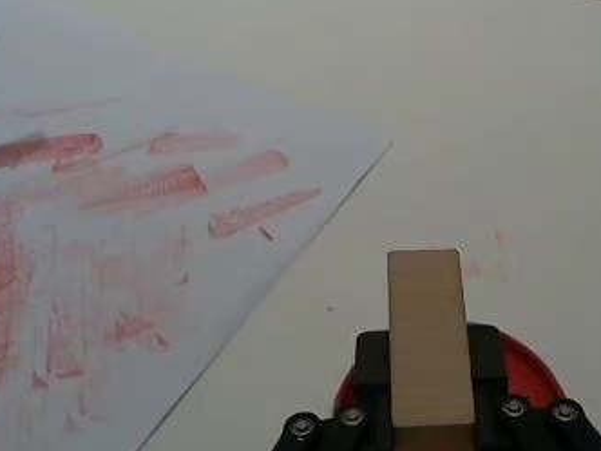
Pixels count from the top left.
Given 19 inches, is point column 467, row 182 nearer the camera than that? yes
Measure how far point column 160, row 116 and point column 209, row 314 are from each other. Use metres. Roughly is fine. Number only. 0.10
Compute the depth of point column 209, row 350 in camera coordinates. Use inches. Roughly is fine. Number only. 9
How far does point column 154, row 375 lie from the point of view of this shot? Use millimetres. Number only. 223
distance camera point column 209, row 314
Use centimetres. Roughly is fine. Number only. 24
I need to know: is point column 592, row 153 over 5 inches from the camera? yes
